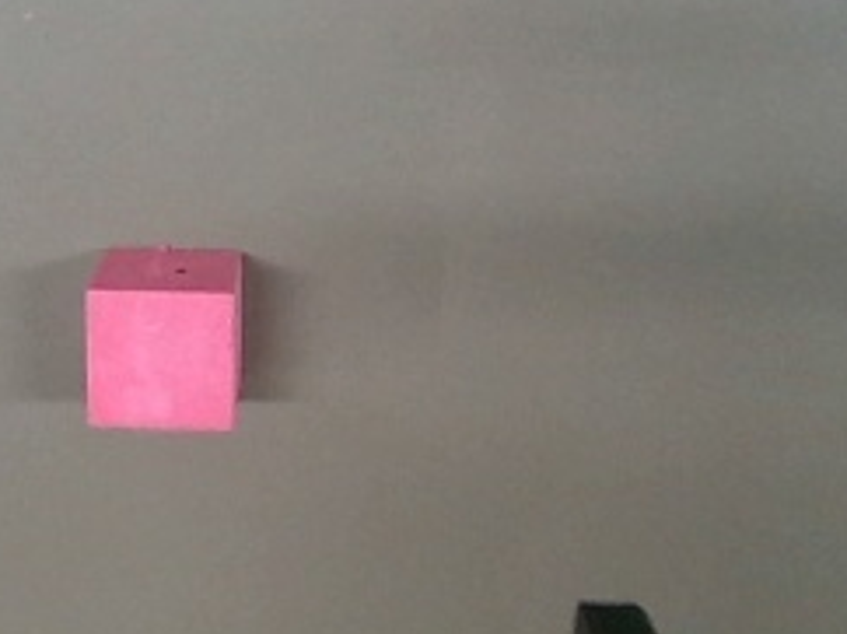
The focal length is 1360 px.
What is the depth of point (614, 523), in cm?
62.1
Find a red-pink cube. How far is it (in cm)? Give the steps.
Pixel: (159, 306)
Edge pixels: (166, 250), (166, 429)
Apparent span = 429 - 250 = 179 px
Real span ≈ 7.5 cm
Distance from the camera = focal length · real span / apparent span = 1360 · 7.5 / 179 = 57.0 cm
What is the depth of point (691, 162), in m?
0.583
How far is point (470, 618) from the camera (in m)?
0.633
